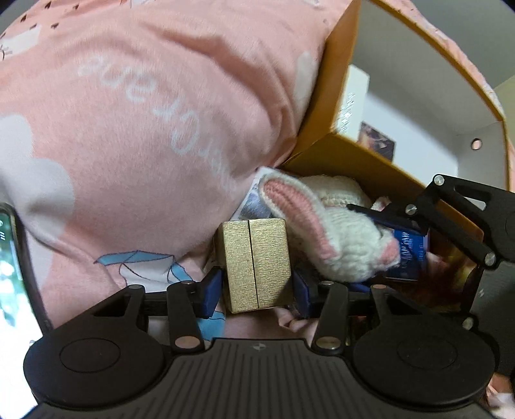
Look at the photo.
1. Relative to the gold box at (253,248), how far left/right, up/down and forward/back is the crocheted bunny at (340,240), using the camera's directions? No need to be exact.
right 52 millimeters / up 4 millimeters / back 4 millimeters
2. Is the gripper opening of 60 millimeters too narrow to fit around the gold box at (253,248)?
no
